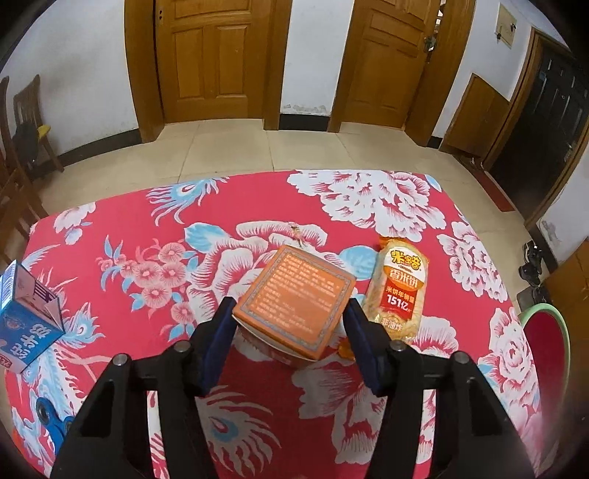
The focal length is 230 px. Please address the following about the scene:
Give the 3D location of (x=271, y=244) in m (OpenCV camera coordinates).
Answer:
(-0.016, 0.001, 0.173)

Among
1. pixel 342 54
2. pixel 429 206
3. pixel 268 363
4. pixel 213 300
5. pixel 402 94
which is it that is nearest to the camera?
pixel 268 363

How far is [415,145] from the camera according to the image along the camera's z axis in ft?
5.33

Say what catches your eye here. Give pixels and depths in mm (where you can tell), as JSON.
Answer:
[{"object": "orange rice-cracker packet", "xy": [401, 287], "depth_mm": 137}, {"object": "red flowered tablecloth", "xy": [147, 228], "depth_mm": 169}, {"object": "blue fidget spinner", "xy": [52, 416]}, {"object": "blue milk carton", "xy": [26, 321]}, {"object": "orange box", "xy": [295, 300], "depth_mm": 101}]

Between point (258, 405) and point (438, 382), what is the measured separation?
9.6cm

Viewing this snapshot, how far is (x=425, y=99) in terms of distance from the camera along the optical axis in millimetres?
1410

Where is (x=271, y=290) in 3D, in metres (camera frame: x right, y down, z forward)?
(-0.010, 0.022, 0.103)

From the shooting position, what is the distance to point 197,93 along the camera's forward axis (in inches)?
49.65

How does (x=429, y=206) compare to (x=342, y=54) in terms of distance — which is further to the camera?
(x=342, y=54)

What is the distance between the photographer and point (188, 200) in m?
0.19

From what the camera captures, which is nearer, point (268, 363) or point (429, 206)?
point (268, 363)

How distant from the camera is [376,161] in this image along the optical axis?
4.333 feet

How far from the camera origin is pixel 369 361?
0.07 m

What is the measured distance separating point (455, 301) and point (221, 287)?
0.19 m

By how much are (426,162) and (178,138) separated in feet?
5.99

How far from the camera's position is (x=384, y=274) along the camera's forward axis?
0.472 feet

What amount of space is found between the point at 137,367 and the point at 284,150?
134.1 cm

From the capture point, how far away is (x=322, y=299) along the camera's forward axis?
0.10m
